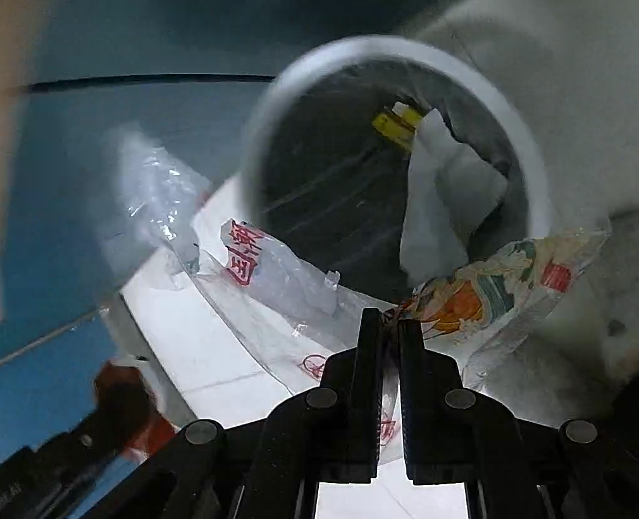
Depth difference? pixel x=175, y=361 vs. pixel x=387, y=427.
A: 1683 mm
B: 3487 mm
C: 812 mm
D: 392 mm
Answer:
C
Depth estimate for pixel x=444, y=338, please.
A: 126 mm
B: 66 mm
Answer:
A
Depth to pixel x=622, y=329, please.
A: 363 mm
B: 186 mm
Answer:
A
